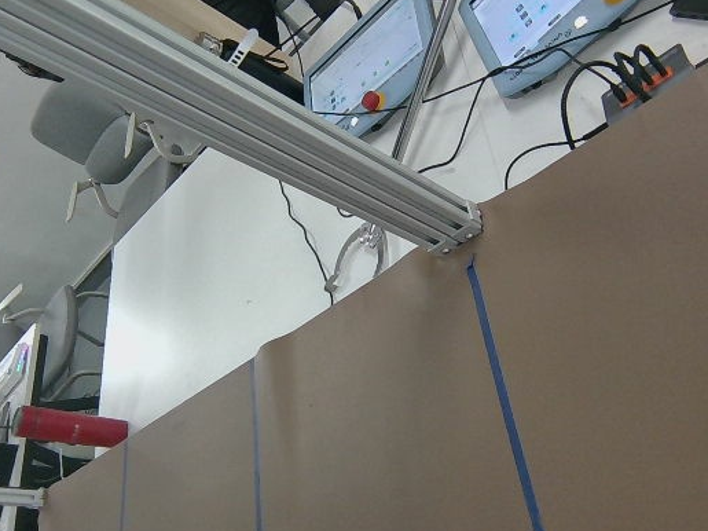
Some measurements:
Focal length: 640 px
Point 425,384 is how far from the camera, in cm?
66.7

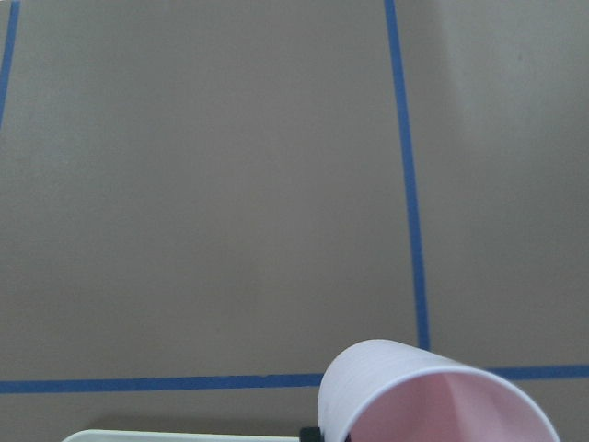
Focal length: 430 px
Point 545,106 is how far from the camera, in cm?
36.7

